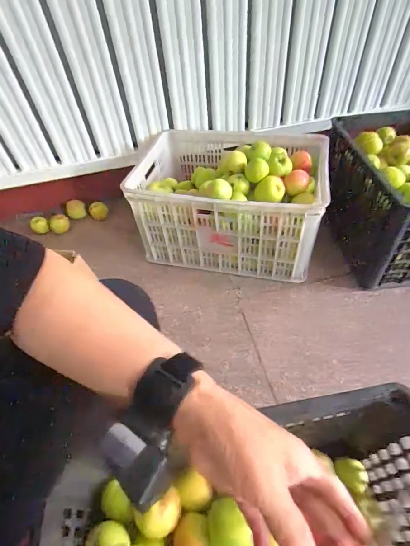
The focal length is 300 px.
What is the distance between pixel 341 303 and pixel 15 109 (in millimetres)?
1169

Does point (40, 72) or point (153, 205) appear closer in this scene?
point (153, 205)

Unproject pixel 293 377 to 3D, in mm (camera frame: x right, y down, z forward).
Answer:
(214, 252, 728)

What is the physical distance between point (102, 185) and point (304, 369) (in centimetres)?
91.8

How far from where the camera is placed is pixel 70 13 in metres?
0.927

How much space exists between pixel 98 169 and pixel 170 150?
0.880ft

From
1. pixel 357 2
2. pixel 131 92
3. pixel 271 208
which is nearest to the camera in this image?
pixel 271 208

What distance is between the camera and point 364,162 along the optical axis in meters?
0.845

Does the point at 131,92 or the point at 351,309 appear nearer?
the point at 351,309

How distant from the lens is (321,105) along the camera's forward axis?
1223 mm

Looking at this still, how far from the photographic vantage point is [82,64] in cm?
103.9

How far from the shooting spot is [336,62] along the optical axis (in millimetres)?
1092

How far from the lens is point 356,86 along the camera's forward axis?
113.2 cm

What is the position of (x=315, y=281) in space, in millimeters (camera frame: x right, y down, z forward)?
(327, 25, 897)

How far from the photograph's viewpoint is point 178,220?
857 millimetres

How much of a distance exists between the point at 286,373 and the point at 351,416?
32.2cm

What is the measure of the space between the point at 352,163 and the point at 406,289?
1.268 ft

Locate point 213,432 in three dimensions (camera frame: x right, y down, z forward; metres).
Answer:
(0.006, 0.108, 0.204)

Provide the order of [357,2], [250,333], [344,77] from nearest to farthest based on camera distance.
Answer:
[250,333] → [357,2] → [344,77]

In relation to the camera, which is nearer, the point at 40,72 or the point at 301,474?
the point at 301,474

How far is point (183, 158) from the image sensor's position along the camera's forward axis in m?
1.094

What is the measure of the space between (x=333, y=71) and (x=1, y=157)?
123.9 cm

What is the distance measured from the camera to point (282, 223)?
759 mm
